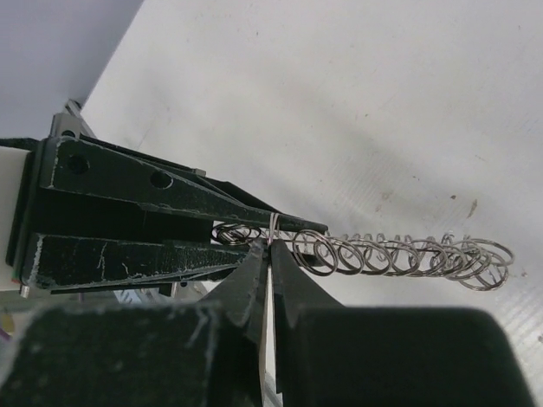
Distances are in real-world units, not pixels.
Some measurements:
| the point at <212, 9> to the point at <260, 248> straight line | 46.2 centimeters |
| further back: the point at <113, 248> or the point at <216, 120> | The point at <216, 120> |
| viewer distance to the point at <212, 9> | 47.8 centimeters |
